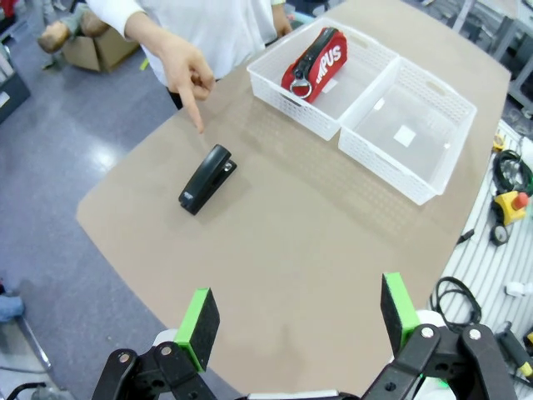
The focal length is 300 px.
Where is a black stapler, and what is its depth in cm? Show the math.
Position in the image: (217, 167)
Edges: (184, 207), (229, 151)
Apparent size = √((229 − 184)² + (207 − 151)²) = 72 px
Real size ≈ 11.7 cm
Distance = focal length × real size / apparent size = 300 × 11.7 / 72 = 48.8 cm
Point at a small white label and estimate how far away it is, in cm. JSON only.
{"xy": [404, 135], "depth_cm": 58.3}
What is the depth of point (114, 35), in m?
1.726
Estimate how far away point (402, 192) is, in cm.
52.4
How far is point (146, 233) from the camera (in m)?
0.489
